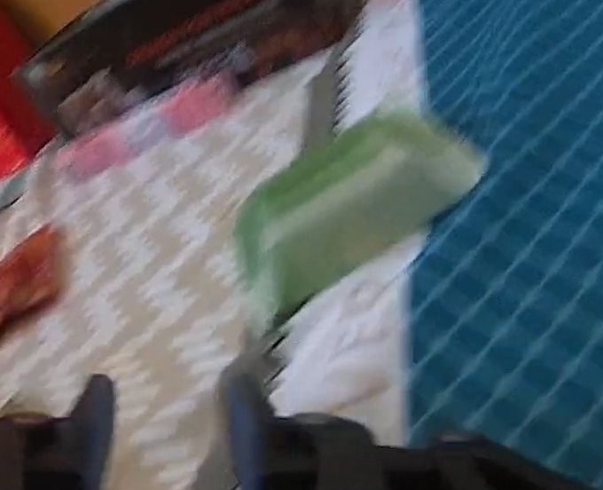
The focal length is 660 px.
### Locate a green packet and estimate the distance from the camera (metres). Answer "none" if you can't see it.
(349, 206), 0.203 m

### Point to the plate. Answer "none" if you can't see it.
none

